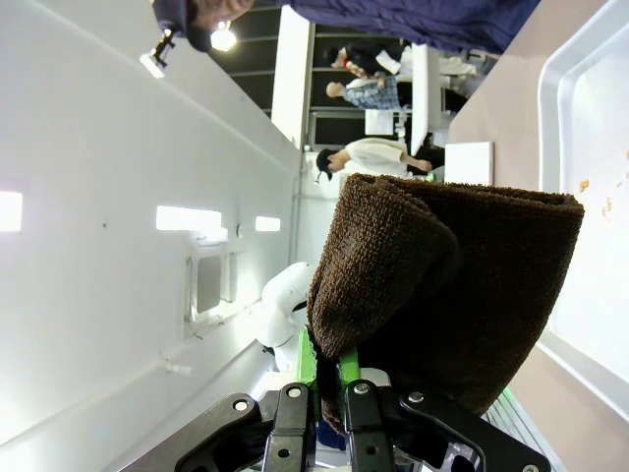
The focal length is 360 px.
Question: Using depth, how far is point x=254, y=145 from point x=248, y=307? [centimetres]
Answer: 195 cm or so.

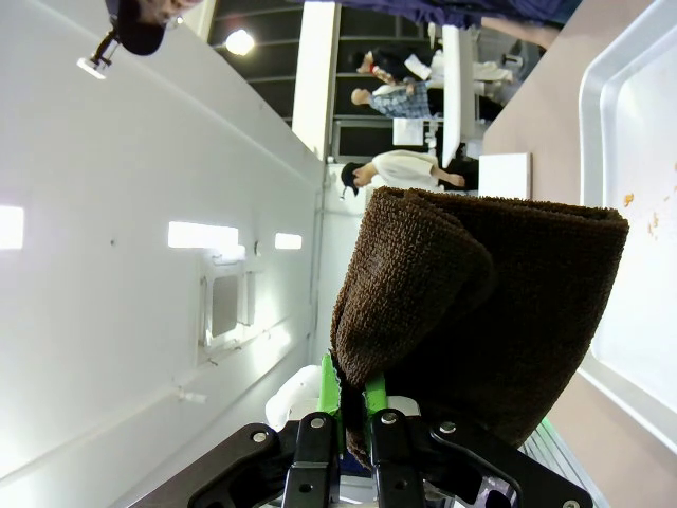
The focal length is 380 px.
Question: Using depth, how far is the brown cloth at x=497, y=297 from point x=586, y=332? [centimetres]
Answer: 4 cm or so.

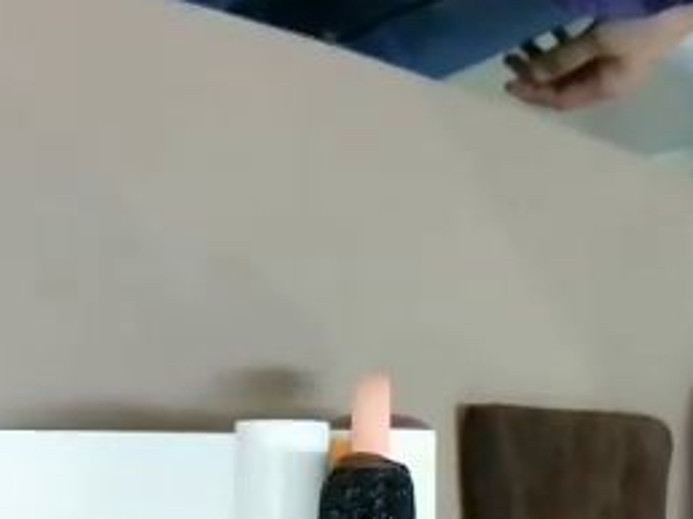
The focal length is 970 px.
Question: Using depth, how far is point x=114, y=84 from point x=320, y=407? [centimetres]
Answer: 15 cm or so.

